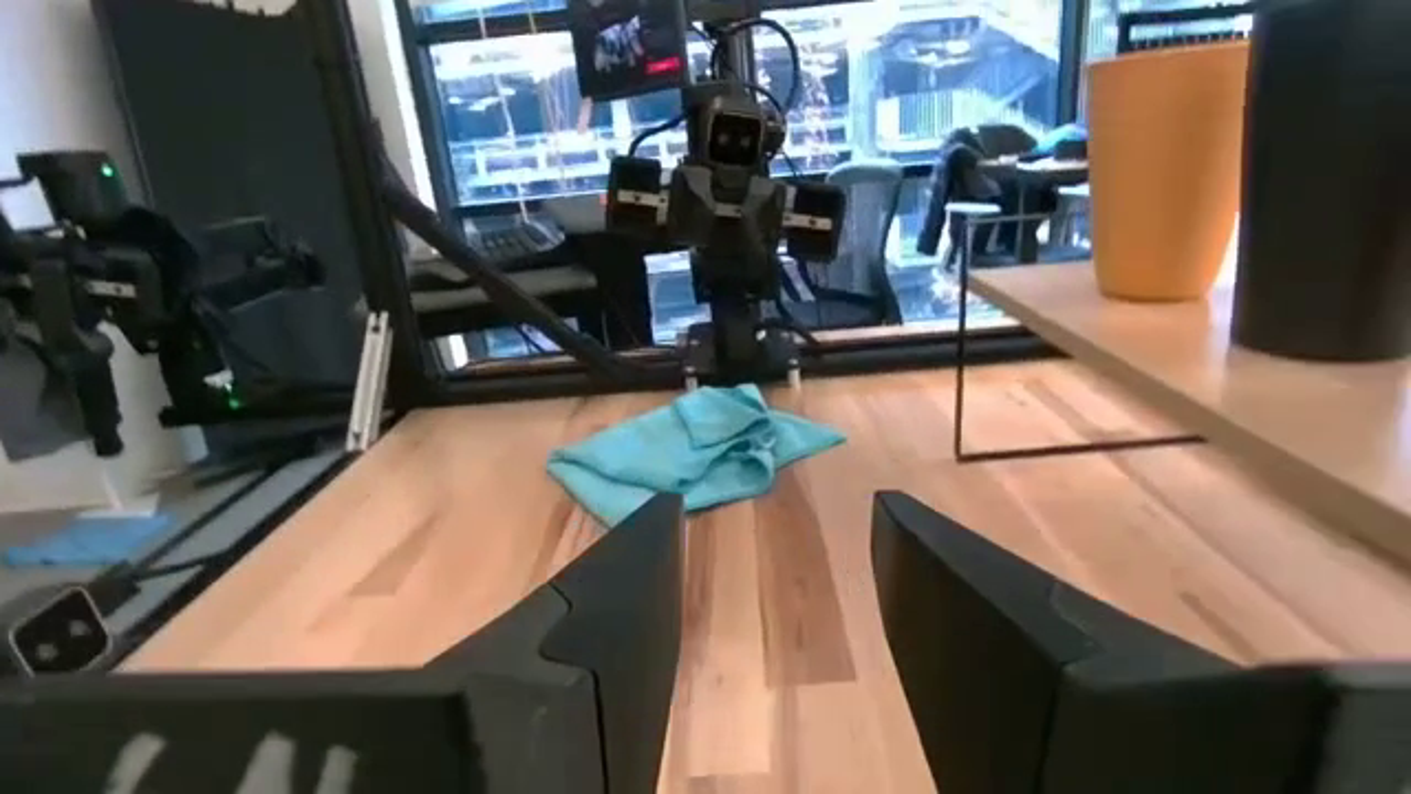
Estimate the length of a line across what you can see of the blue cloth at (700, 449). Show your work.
Real size ≈ 21.8 cm
Edge pixels: (564, 483), (810, 422)
Apparent size = sqrt((810 - 564)^2 + (483 - 422)^2) = 253 px
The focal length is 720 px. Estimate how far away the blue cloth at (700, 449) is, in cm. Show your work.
Distance = focal length * real size / apparent size = 720 * 21.8 / 253 = 62.0 cm
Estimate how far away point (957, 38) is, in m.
3.47
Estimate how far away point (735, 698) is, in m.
0.34
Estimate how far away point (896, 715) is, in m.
0.32
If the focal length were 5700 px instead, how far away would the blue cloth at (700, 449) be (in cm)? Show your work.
Distance = focal length * real size / apparent size = 5700 * 21.8 / 253 = 491.1 cm
